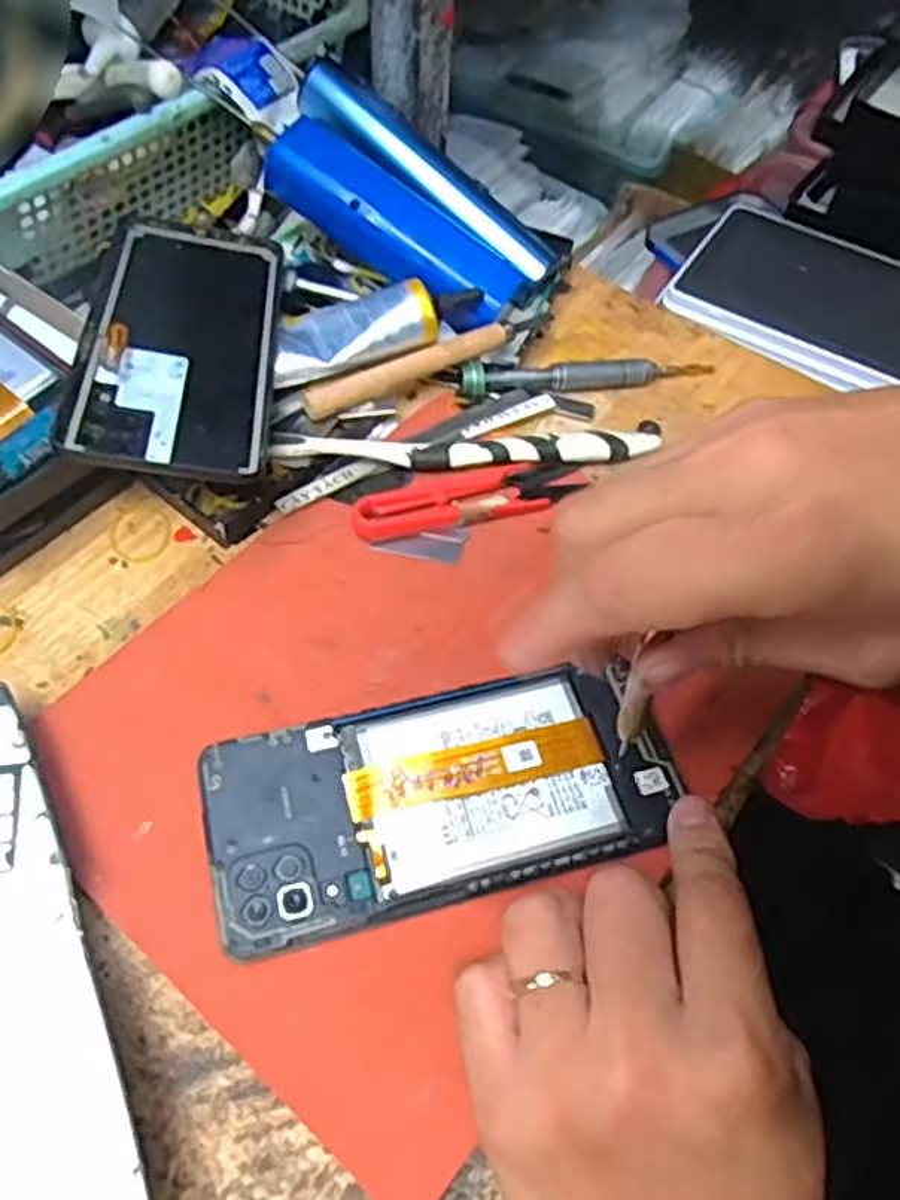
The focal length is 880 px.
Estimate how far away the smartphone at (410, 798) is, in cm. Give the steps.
Opposite edges: (210, 860), (666, 746)
Actual size across the view ~ 16.0 cm
Size in the image = sqrt((666 - 210)**2 + (860 - 746)**2) = 470 px
Distance from the camera = focal length * actual size / size in the image = 880 * 16.0 / 470 = 30.0 cm
